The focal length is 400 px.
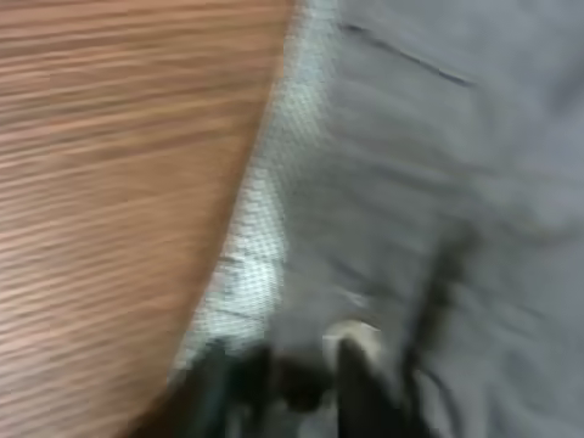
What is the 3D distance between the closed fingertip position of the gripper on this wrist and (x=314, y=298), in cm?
2.0

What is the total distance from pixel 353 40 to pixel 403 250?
0.218 feet

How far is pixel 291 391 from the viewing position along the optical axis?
4.11 inches

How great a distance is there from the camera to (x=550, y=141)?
0.148 metres

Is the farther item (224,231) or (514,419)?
(514,419)

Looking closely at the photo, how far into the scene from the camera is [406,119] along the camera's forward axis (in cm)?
12.7

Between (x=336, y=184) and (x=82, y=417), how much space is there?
8.9 cm

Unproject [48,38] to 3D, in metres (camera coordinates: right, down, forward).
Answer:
(-0.062, -0.046, 0.098)

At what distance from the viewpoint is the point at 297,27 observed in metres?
0.120

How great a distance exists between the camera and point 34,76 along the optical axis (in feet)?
0.316

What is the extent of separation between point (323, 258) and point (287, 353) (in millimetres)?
27

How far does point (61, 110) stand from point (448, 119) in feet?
0.380

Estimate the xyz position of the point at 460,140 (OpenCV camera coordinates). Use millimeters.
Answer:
(57, -26, 133)

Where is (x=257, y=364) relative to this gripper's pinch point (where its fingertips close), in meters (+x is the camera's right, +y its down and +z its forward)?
(-0.006, 0.004, 0.007)

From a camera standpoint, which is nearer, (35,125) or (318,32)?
(35,125)

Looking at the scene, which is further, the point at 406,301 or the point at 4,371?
the point at 406,301

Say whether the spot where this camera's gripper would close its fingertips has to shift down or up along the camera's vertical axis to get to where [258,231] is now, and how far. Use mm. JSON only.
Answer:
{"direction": "up", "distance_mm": 31}

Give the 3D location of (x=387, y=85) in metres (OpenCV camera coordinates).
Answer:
(0.030, -0.042, 0.125)

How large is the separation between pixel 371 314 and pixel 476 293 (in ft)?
0.127

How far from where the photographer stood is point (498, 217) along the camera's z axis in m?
0.136

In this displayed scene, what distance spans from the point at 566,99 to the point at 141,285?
0.165 meters

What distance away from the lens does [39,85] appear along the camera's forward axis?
0.096m

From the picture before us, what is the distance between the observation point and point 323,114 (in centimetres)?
11.7

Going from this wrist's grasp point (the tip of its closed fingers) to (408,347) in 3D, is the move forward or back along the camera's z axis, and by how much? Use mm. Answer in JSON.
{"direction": "forward", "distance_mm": 22}

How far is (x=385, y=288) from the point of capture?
0.383ft
